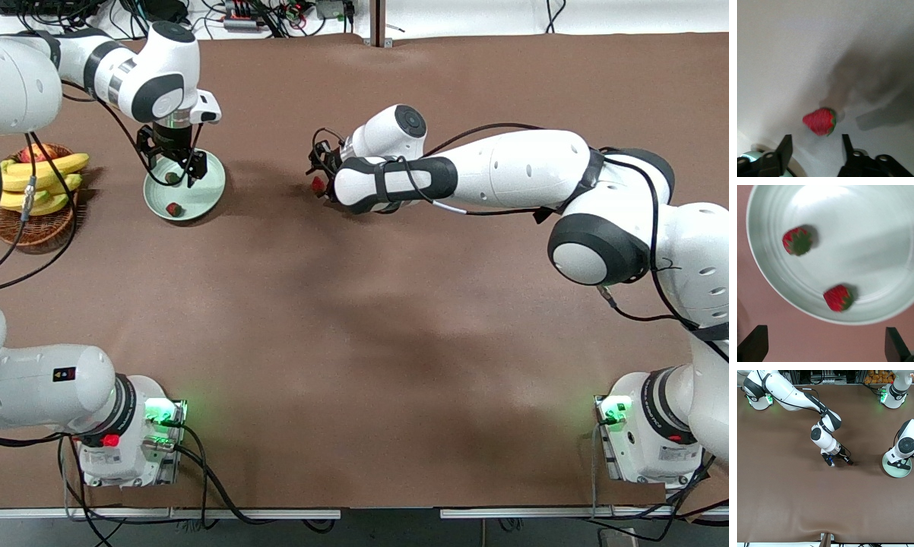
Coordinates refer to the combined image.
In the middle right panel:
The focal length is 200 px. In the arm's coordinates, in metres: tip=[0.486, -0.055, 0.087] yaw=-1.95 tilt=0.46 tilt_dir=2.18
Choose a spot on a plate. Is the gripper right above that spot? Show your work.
Plate: pixel (889, 215)
Going straight down, the gripper lands at: (849, 282)
Offset right in the image: about 0.039 m
Offset up in the image: about 0.083 m
Image right, in the arm's axes = (cos(yaw), sin(yaw)) = (cos(-1.95), sin(-1.95)) = (-0.370, -0.929)
Image up, in the arm's axes = (-sin(yaw), cos(yaw)) = (0.929, -0.370)
Move = offset right * image right + offset up * image up = 0.039 * (-0.370, -0.929) + 0.083 * (0.929, -0.370) = (0.063, -0.067) m
Goal = tip + move = (0.486, -0.055) + (0.063, -0.067) = (0.549, -0.122) m
Distance to move = sqrt(0.063^2 + (-0.067)^2) = 0.092 m
Lined up (within 0.02 m)? 0.092 >= 0.02, so no
